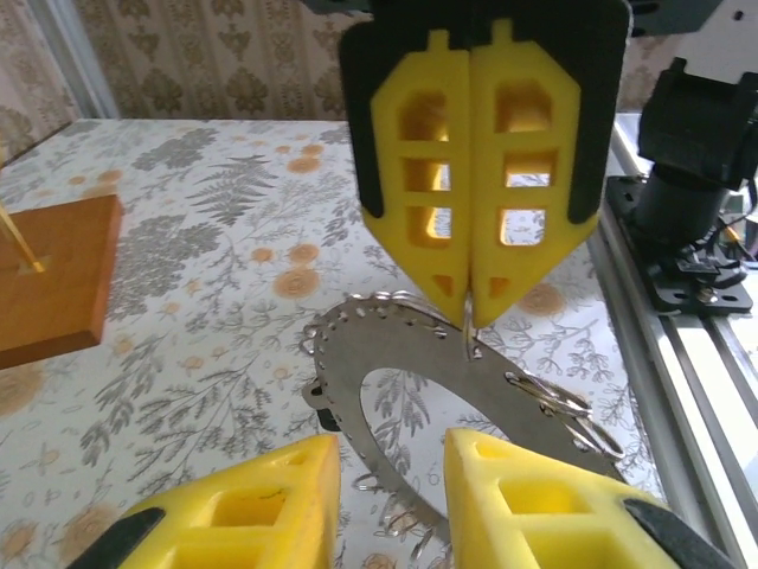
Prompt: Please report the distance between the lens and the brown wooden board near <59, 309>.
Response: 361 mm

